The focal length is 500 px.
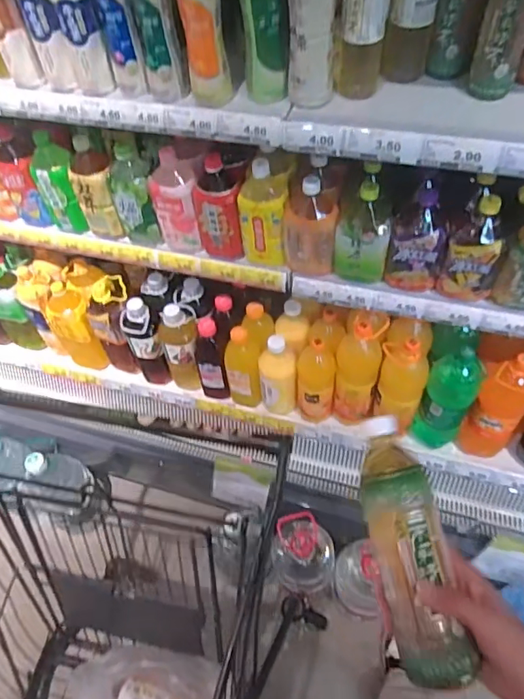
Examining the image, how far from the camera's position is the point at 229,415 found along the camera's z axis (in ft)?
4.167

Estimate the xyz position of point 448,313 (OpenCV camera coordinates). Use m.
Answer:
(0.343, -0.067, 0.917)

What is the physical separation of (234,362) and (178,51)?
62.4 cm

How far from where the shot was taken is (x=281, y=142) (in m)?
0.751

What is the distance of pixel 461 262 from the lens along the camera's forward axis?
836mm

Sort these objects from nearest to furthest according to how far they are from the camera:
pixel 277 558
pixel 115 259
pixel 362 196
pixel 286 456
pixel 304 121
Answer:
1. pixel 286 456
2. pixel 304 121
3. pixel 362 196
4. pixel 115 259
5. pixel 277 558

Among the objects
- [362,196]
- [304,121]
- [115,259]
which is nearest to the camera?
[304,121]

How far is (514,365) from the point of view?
3.073ft

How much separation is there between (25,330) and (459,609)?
4.076 ft

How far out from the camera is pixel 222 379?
121.3 cm

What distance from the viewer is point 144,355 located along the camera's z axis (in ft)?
4.002

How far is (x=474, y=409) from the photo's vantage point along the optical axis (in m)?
1.041

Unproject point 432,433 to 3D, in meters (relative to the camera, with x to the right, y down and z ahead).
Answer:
(0.381, 0.187, 1.110)

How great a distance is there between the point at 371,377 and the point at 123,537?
0.589m

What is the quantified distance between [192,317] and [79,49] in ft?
1.867

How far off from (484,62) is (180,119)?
1.459ft

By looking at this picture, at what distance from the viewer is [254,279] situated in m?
1.015

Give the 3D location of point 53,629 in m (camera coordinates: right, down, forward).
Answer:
(-0.407, 0.548, 0.975)

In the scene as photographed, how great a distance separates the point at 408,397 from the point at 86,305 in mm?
773

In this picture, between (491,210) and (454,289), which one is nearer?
(491,210)

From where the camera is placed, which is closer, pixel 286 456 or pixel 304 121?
pixel 286 456

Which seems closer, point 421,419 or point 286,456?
point 286,456

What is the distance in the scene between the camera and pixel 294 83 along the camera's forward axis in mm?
729
